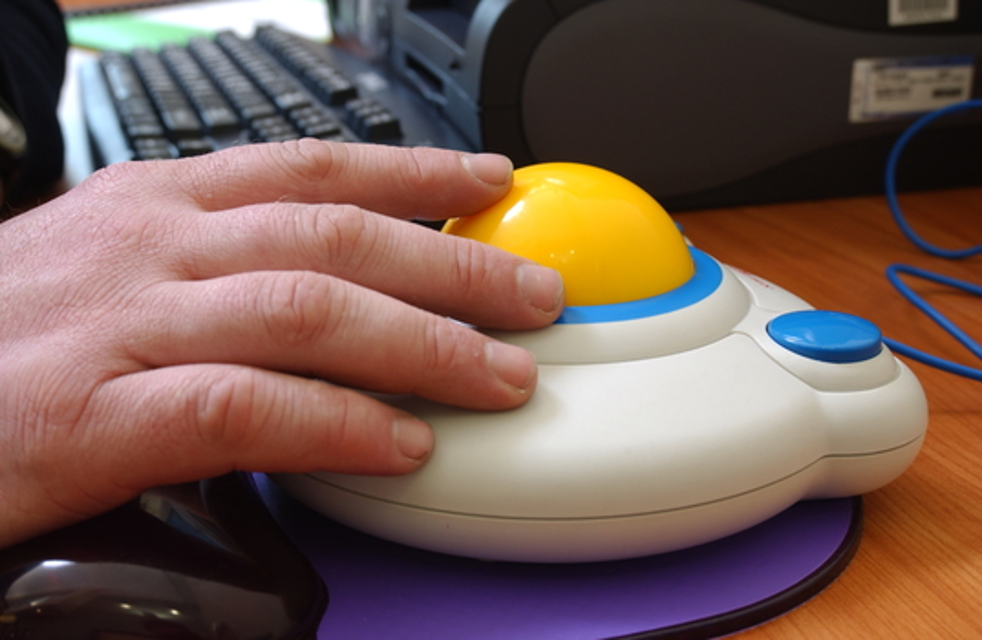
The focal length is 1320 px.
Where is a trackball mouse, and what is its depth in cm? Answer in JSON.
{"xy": [642, 399], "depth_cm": 38.6}
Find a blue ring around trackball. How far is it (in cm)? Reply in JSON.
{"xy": [657, 302], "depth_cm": 41.4}
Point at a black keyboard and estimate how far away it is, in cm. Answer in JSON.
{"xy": [249, 99], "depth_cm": 65.1}
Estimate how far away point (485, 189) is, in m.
0.43
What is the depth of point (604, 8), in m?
0.56
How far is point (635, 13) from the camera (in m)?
0.56
